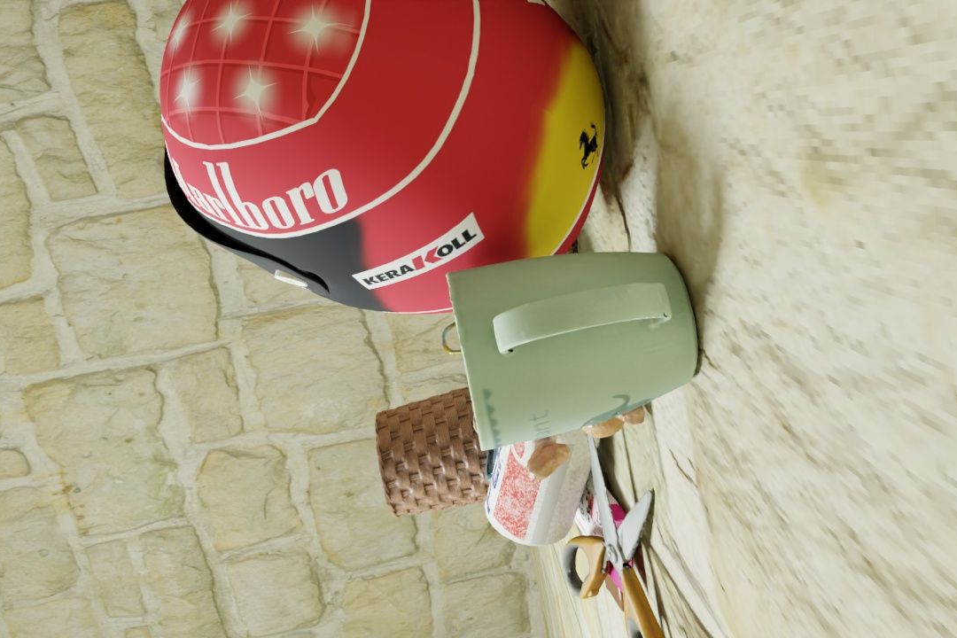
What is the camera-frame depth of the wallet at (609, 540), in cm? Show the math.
Edge pixels: (595, 450), (613, 598)
Physical size across the line of sight ≈ 13.6 cm
Size in the image = √((613 − 595)² + (598 − 450)²) = 149 px
Focal length ≈ 810 px
Distance from the camera = focal length × physical size ÷ size in the image = 810 × 13.6 ÷ 149 = 73.9 cm
